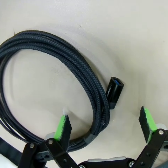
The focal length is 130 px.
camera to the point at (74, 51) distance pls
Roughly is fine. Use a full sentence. The estimated depth of the point at (74, 51) from the camera is 114 millimeters.
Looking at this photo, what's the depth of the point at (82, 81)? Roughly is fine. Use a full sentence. The distance from the camera to the point at (82, 81) comes out to 125 millimeters.
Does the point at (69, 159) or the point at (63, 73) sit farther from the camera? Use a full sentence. Between the point at (69, 159) and the point at (63, 73), the one lying at greater depth is the point at (63, 73).
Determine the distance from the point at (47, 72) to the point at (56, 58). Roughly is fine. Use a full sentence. Taking depth into account, the point at (47, 72) and the point at (56, 58) are 20 millimeters apart.
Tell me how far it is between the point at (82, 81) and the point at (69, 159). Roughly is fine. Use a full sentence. The straight-line distance between the point at (82, 81) and the point at (69, 159) is 74 millimeters.
